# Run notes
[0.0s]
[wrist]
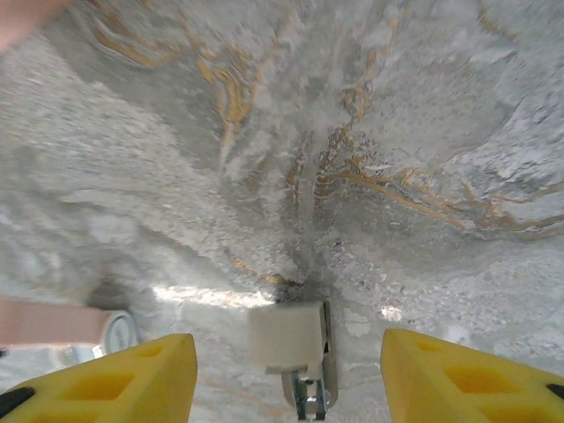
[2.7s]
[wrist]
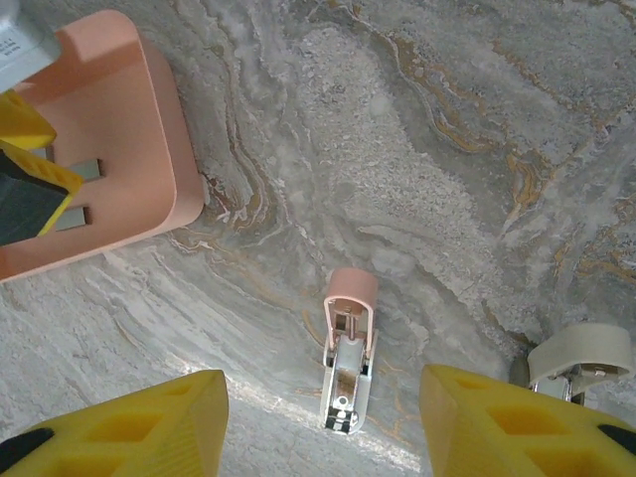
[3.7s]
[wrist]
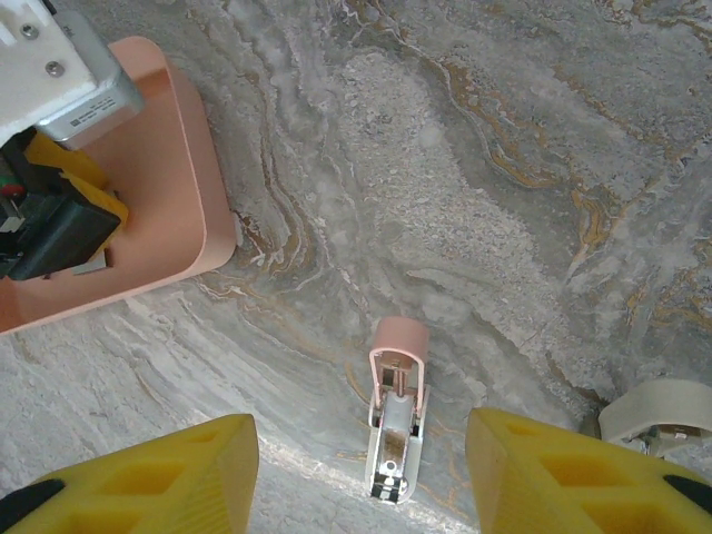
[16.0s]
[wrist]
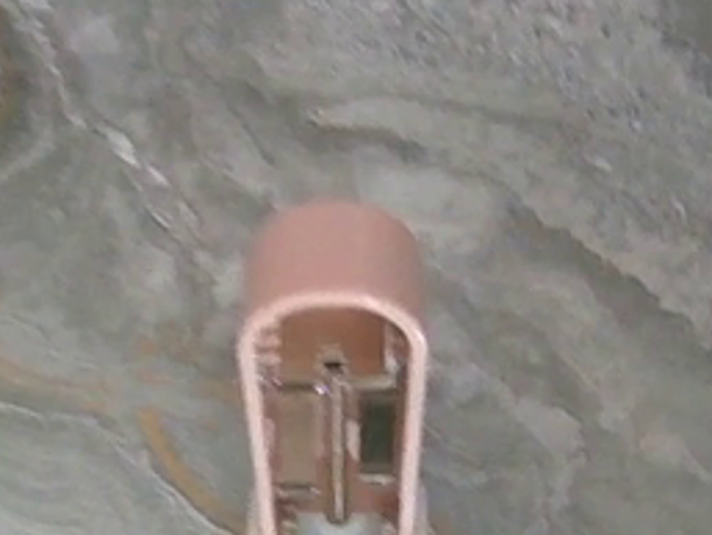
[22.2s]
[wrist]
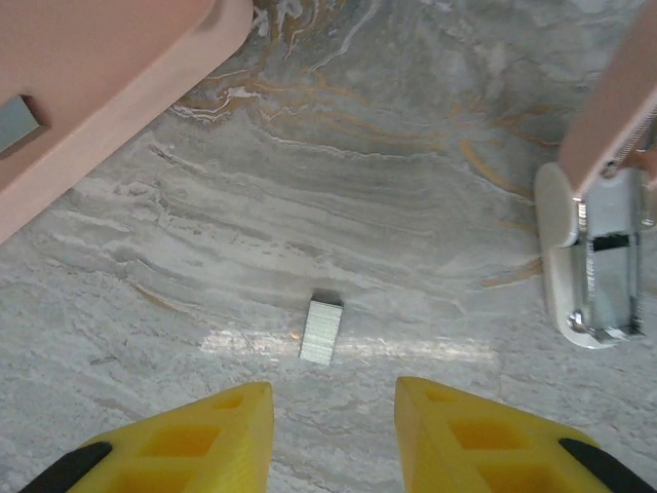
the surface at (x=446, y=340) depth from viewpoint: 15.0 cm.
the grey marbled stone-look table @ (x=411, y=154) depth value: 13.6 cm.
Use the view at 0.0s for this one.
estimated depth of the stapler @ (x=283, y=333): 9.8 cm.
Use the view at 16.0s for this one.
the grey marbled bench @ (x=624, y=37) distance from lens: 20.0 cm.
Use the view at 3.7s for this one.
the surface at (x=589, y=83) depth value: 21.6 cm.
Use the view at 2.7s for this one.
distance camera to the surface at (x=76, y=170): 27.0 cm.
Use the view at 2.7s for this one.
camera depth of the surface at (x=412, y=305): 22.5 cm.
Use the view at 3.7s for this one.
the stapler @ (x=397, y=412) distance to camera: 21.0 cm.
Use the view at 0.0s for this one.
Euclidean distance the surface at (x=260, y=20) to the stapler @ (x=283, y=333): 11.5 cm.
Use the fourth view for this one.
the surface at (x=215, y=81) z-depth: 19.8 cm.
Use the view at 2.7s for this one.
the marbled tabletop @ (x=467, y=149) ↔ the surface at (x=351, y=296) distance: 11.6 cm.
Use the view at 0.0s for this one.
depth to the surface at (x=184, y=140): 15.4 cm.
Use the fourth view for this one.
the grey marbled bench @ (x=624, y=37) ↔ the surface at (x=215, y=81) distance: 7.4 cm.
